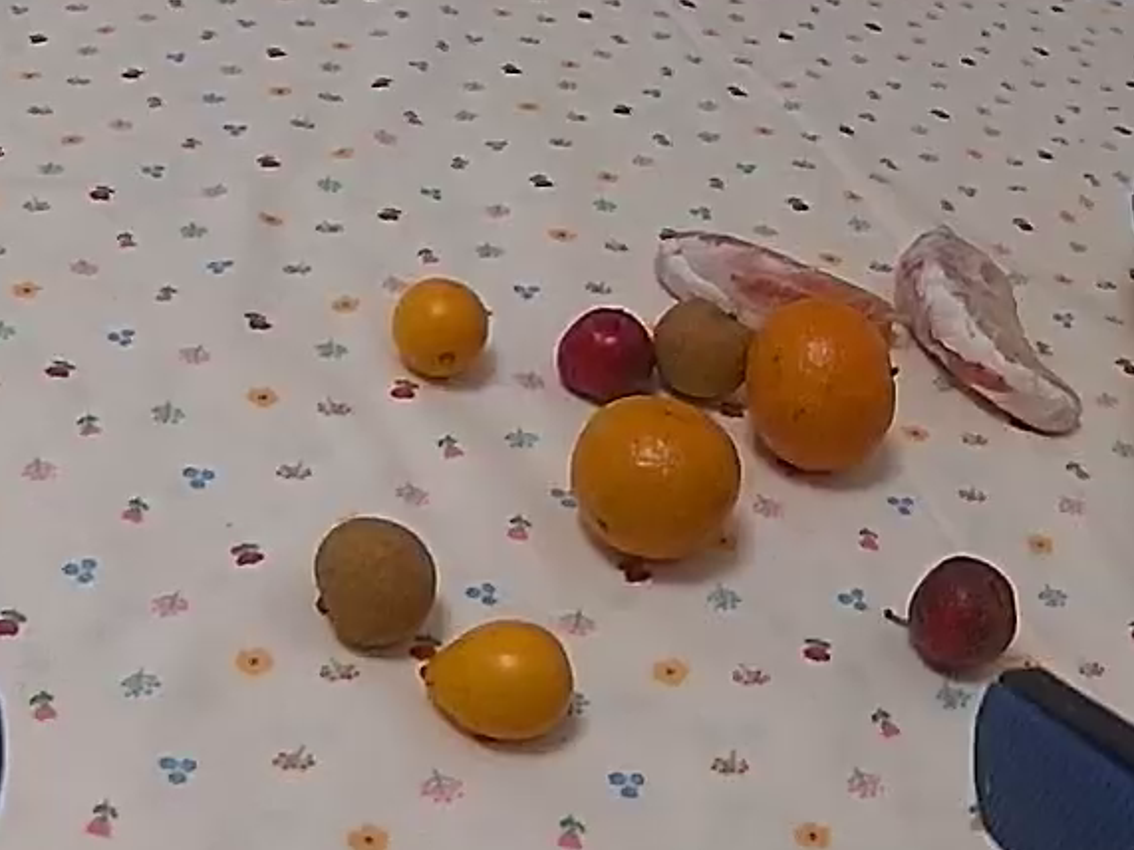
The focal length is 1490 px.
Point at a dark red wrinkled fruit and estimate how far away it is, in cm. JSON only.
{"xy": [964, 614], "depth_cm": 32.0}
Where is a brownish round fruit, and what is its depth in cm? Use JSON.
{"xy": [372, 578], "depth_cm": 30.3}
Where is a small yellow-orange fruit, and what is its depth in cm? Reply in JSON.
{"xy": [501, 678], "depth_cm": 28.7}
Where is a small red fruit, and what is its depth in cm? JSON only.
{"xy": [606, 356], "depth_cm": 38.7}
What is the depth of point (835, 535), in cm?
36.2
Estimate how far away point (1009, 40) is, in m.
0.675
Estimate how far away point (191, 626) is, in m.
0.307
